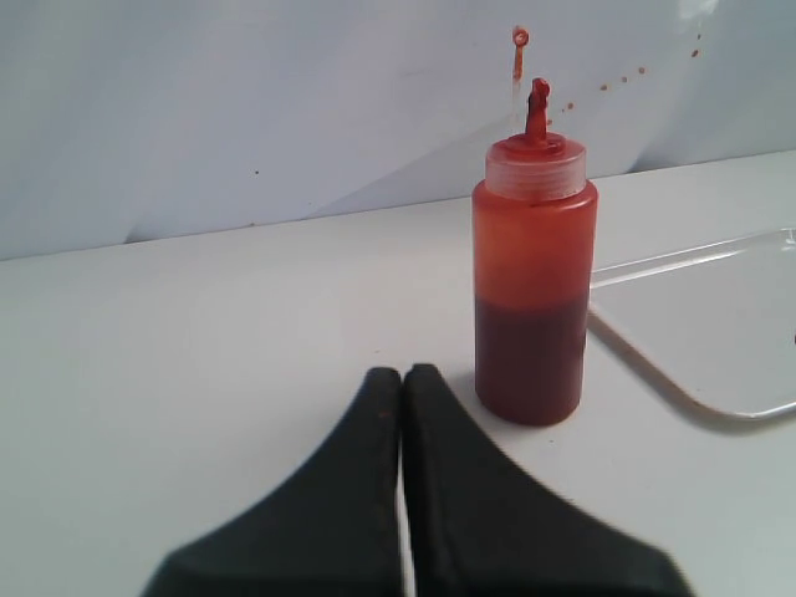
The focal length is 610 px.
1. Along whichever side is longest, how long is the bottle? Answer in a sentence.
The overall length of the bottle works out to 0.201 m.
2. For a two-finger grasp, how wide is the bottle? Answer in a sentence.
The physical width of the bottle comes out to 0.064 m.
